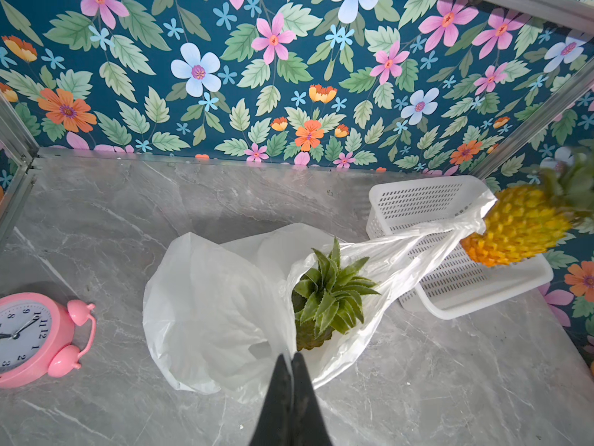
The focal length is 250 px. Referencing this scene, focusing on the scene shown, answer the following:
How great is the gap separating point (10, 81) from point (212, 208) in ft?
1.274

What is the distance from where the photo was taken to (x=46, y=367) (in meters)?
0.323

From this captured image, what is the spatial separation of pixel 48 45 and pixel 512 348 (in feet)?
3.288

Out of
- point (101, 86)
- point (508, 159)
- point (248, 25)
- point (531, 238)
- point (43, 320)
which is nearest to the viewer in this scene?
point (43, 320)

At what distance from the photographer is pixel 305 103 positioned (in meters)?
0.549

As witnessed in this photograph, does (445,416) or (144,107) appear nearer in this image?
(445,416)

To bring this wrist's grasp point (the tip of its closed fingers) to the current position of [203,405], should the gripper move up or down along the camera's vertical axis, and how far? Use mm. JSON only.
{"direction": "down", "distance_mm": 194}

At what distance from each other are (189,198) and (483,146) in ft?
2.747

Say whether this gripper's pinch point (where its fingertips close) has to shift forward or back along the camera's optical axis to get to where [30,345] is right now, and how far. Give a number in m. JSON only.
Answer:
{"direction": "forward", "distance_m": 0.226}

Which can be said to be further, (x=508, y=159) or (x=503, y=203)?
(x=508, y=159)

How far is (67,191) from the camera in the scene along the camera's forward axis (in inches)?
18.77

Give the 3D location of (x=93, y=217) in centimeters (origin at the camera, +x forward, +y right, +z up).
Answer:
(46.2, -38.0, 0.9)

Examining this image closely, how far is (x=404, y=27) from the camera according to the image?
1.506 ft

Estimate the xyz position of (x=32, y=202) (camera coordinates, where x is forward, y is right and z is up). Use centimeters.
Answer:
(45.1, -48.4, 3.6)

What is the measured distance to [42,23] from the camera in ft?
1.230

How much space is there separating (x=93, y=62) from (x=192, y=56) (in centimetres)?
16.5

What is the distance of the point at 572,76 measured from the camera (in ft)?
1.974

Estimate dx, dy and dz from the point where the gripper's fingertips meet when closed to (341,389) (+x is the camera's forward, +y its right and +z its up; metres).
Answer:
(0.311, 0.074, -0.204)

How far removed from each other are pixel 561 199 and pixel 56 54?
2.575ft

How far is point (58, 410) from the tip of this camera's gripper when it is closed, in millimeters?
420

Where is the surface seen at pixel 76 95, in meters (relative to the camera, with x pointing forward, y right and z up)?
(0.461, -0.412, 0.222)

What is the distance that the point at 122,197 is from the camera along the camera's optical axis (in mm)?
497

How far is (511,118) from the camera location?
67.8cm

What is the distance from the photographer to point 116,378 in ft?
1.141

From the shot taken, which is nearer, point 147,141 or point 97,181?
point 97,181

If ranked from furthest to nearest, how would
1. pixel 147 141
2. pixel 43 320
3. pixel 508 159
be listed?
pixel 508 159 > pixel 147 141 > pixel 43 320

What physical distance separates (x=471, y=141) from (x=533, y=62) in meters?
0.203
